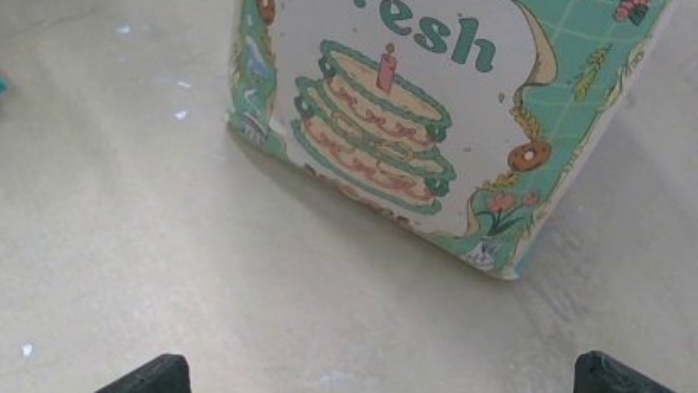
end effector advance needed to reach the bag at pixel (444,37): 15.5 centimeters
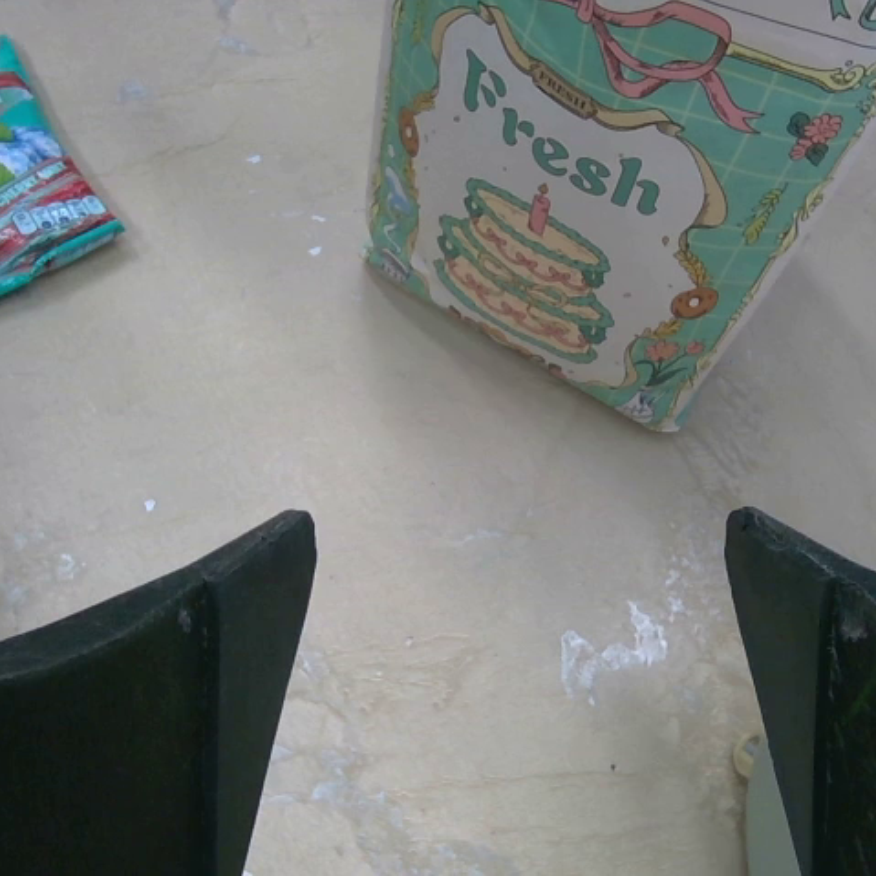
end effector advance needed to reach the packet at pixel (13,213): 23.4 centimeters
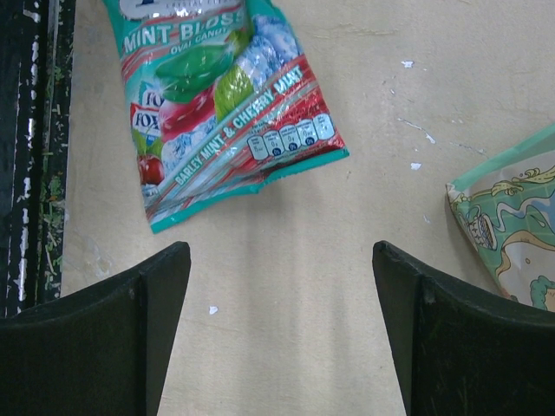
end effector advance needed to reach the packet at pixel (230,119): 5.9 centimeters
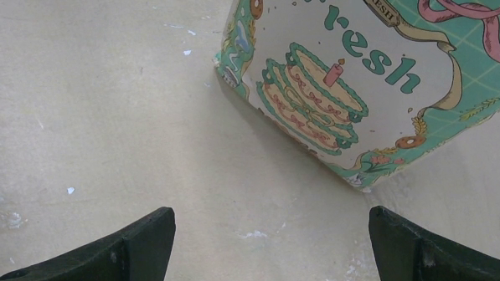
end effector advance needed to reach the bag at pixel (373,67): 8.6 centimeters
